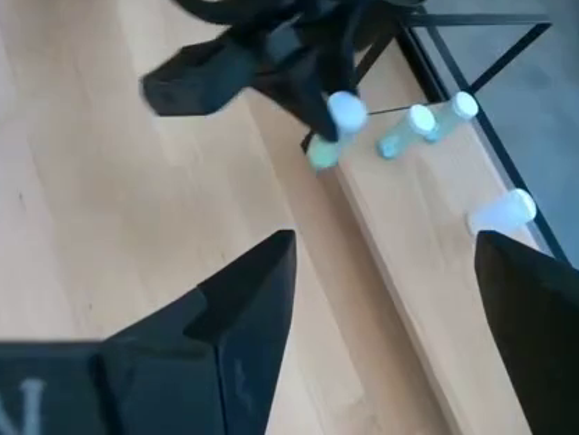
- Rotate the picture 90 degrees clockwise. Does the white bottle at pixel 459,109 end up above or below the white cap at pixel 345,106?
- Below.
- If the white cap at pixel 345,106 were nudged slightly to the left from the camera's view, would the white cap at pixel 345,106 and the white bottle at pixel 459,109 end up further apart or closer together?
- Further apart.
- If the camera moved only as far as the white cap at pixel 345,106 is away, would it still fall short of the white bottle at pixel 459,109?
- Yes.
